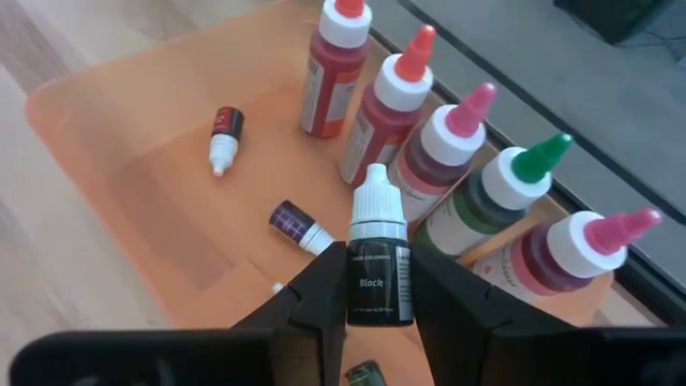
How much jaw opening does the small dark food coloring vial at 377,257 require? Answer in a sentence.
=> A grasp on the small dark food coloring vial at 377,257 requires a jaw opening of about 0.017 m.
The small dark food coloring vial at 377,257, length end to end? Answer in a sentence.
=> Measured along its longest side, the small dark food coloring vial at 377,257 is about 0.048 m.
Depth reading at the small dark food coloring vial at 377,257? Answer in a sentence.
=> The estimated depth of the small dark food coloring vial at 377,257 from the camera is 0.095 m.
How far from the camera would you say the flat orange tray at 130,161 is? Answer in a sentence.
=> The depth of the flat orange tray at 130,161 is 0.225 m.
